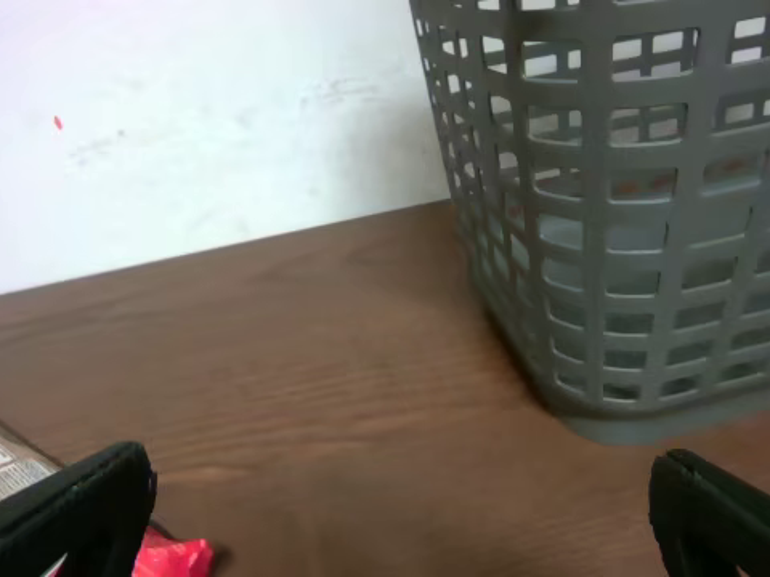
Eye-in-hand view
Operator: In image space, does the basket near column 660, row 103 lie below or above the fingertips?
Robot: above
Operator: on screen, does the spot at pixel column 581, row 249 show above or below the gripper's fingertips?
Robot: above
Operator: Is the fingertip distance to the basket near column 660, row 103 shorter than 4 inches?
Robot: no
